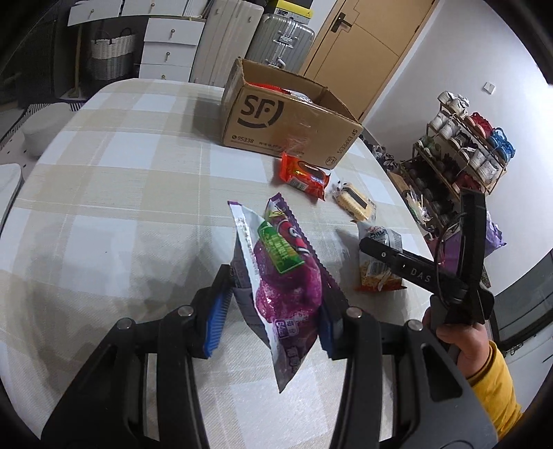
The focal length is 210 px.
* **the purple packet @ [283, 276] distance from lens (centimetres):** 9.6
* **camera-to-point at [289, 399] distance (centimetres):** 12.3
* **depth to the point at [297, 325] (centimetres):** 8.8
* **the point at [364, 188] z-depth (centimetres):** 37.6
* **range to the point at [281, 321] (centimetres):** 8.9
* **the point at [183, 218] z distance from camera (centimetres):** 18.5
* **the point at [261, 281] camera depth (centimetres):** 9.6
